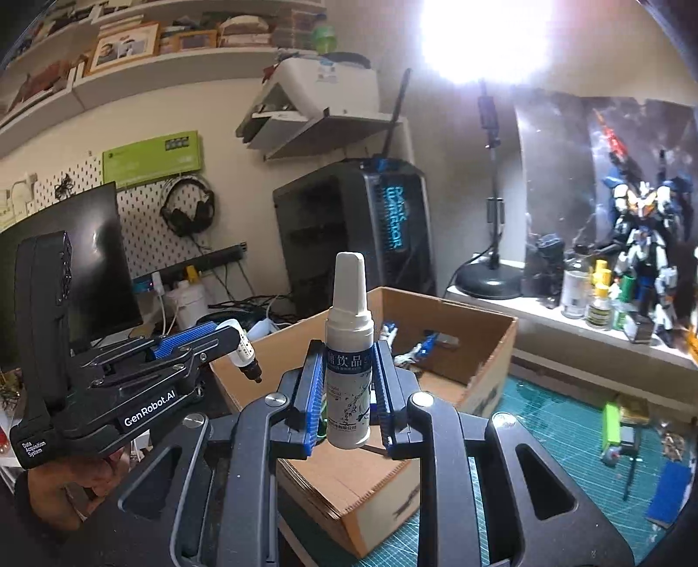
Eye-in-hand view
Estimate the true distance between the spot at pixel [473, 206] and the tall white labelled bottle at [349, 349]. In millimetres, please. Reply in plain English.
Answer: Straight-line distance, the spot at pixel [473, 206] to the tall white labelled bottle at [349, 349]: 591 mm.
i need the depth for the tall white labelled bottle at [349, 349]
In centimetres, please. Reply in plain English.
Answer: Seen from the camera, the tall white labelled bottle at [349, 349] lies at a depth of 10.8 cm.
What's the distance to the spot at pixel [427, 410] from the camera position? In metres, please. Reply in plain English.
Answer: The depth of the spot at pixel [427, 410] is 0.069 m.
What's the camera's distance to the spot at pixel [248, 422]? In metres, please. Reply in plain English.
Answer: The depth of the spot at pixel [248, 422] is 0.064 m.
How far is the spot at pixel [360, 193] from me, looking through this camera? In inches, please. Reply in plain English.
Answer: In this image, the depth of the spot at pixel [360, 193] is roughly 19.7 in.
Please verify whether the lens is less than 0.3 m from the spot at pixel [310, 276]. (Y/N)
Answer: N
